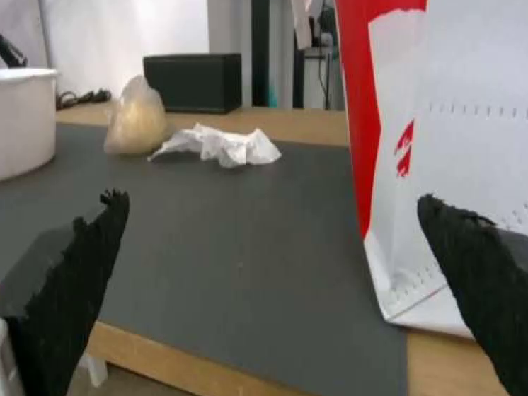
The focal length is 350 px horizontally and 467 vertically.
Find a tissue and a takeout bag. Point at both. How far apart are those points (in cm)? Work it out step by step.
Tissue: at (221, 146), depth ≈ 43.9 cm
Takeout bag: at (484, 126), depth ≈ 16.3 cm
Gap across the image ≈ 14.6 cm
Depth gap = 43.9 − 16.3 = 27.6 cm
Straight-line distance = √(gap across the image² + depth gap²) = √(14.6² + 27.6²) = 31.2 cm
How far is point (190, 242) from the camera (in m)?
0.293
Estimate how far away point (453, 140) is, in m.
0.171
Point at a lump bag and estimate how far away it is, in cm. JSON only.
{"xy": [136, 119], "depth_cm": 48.4}
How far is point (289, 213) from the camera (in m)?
0.333
